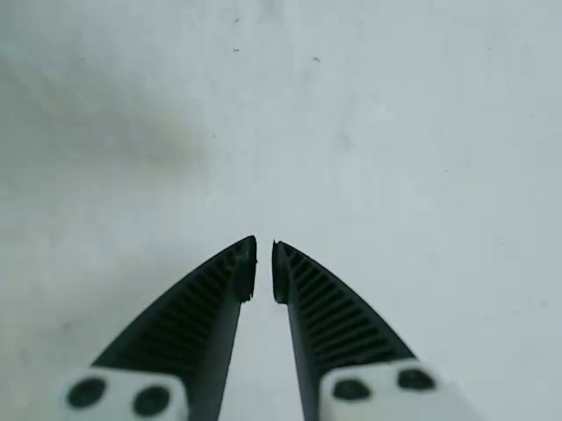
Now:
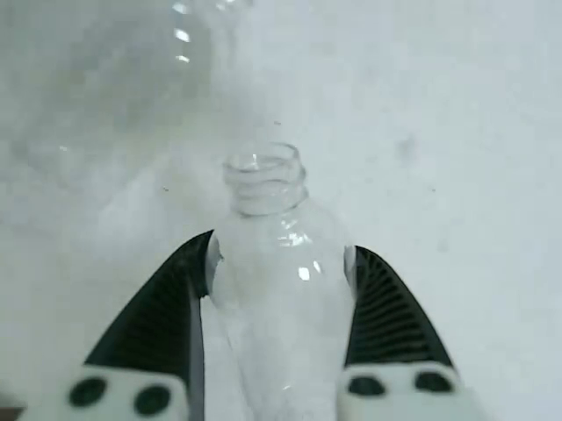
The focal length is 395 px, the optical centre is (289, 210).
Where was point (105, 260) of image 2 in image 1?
out of view
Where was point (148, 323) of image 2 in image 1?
on the gripper
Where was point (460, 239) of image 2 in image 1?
[355, 123]
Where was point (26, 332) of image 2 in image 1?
out of view
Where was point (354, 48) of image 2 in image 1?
out of view
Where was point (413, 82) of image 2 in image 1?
out of view
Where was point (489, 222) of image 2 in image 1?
[383, 100]
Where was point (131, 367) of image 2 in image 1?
on the gripper
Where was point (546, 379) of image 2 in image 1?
[471, 283]
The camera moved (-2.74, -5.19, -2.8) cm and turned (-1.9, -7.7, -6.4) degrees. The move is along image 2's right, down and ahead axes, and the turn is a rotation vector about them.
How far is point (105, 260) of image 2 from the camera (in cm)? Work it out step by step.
In image 1: out of view, so can't triangulate
Depth: about 17.8 cm
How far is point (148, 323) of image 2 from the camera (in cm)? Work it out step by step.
In image 1: it moves with the camera, so can't triangulate
Depth: about 9.3 cm
